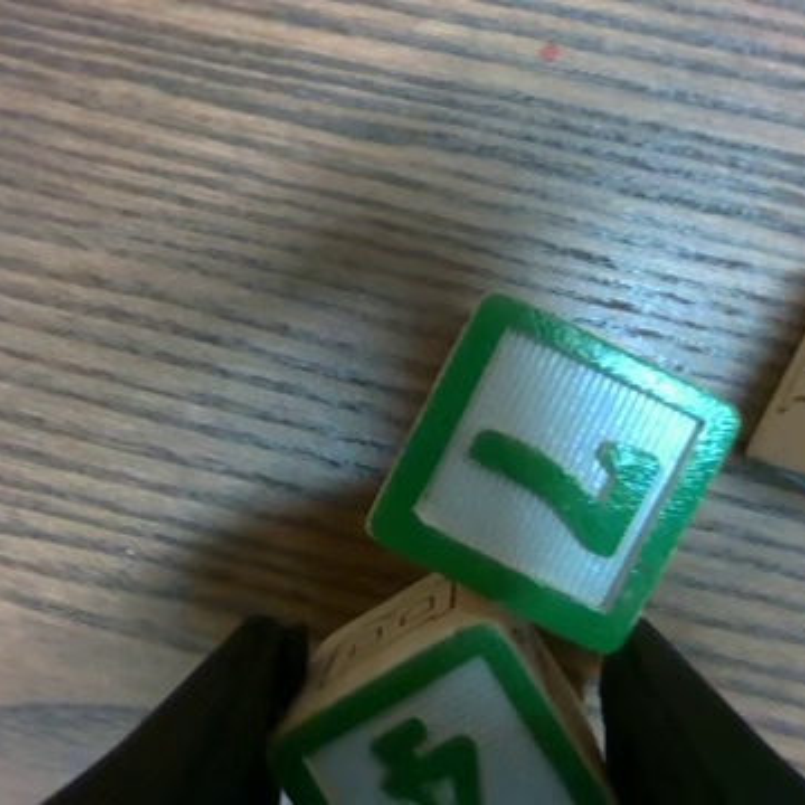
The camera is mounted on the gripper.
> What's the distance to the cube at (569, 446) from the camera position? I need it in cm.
Around 7.5 centimeters.
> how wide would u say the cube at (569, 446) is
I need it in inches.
Close to 1.1 inches.
